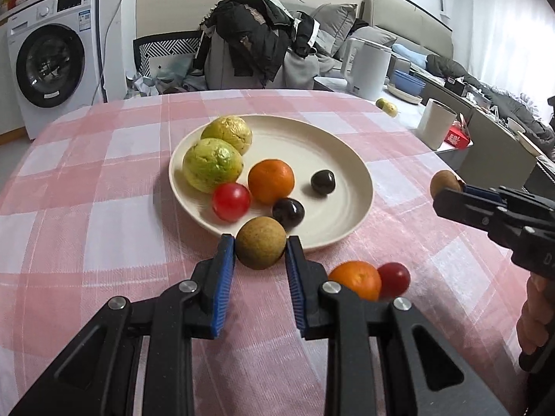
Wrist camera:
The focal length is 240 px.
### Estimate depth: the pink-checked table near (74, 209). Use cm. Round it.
18 cm

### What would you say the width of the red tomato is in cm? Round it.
3 cm

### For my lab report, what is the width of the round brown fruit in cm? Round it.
3 cm

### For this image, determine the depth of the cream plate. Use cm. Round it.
26 cm

